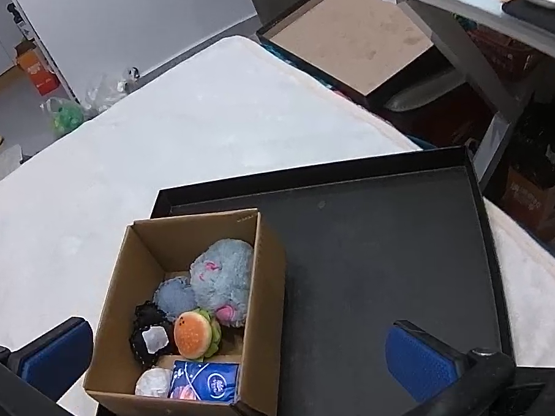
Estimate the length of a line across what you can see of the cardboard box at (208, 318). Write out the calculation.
Physical span ≈ 17.9 cm
Endpoints: (103, 311), (282, 323)
Apparent span = √((282 − 103)² + (323 − 311)²) = 179 px
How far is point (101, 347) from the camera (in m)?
0.420
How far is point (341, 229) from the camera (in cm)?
52.8
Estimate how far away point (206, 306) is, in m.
0.448
